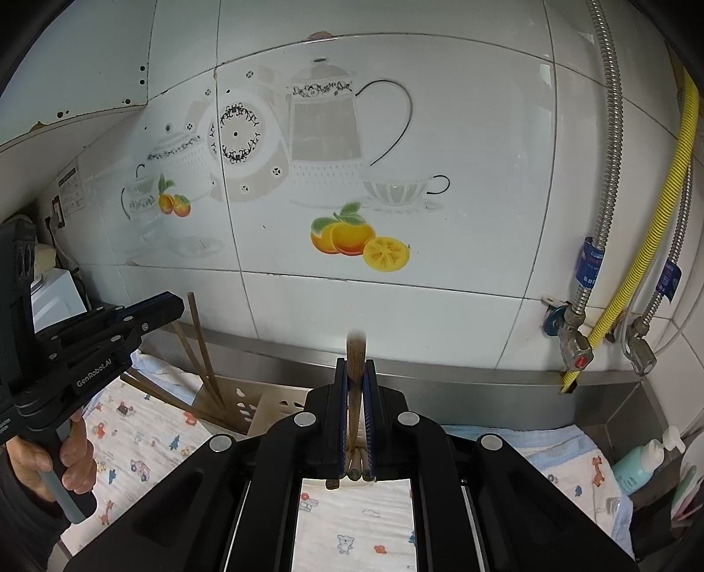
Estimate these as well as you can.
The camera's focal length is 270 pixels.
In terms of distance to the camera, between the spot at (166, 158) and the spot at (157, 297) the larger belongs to the spot at (166, 158).
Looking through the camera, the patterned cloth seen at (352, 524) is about 10 inches away.
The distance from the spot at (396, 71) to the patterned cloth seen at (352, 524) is 19 inches.
